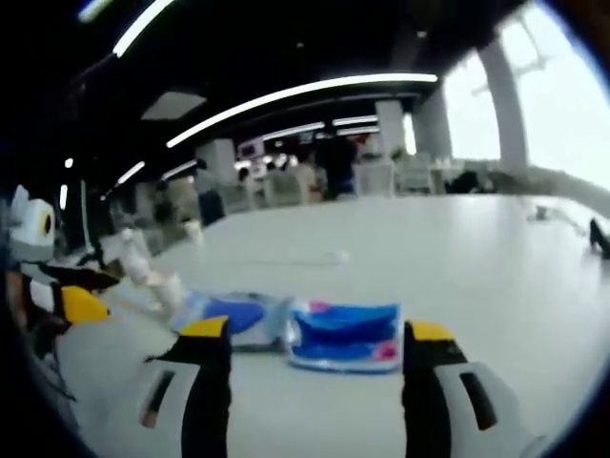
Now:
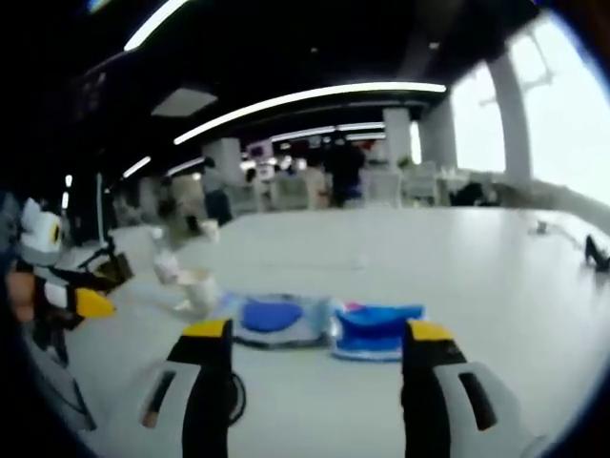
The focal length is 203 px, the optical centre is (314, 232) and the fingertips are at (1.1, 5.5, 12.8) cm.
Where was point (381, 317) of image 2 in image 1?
[351, 319]
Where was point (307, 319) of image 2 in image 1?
[267, 320]
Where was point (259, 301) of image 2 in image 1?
[224, 301]
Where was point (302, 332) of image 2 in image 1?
[259, 335]
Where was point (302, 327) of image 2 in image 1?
[260, 330]
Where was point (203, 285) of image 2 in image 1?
[169, 286]
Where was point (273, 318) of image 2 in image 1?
[236, 319]
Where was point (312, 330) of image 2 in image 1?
[268, 334]
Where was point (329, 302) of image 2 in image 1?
[292, 303]
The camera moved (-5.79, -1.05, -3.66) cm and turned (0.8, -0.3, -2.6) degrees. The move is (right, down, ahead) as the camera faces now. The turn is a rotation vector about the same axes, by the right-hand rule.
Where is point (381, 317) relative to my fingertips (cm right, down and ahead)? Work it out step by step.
Same point in image 1: (351, 319)
Lens distortion: too large to triangulate
Depth by eye ≈ 25.9 cm
Right of the camera ≈ 9.5 cm
Down from the camera ≈ 12.0 cm
From the fingertips = (right, down, depth) − fingertips = (9.5, 12.0, 25.9) − (1.1, 5.5, 12.8) = (8.4, 6.5, 13.1) cm
Between the fingers? no
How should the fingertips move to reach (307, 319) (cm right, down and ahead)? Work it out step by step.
Same point in image 1: (267, 320)
Lens distortion: too large to triangulate
Depth by eye ≈ 30.1 cm
Right of the camera ≈ -1.1 cm
Down from the camera ≈ 13.7 cm
From the fingertips = (right, down, depth) − fingertips = (-1.1, 13.7, 30.1) − (1.1, 5.5, 12.8) = (-2.2, 8.2, 17.3) cm
Between the fingers? no
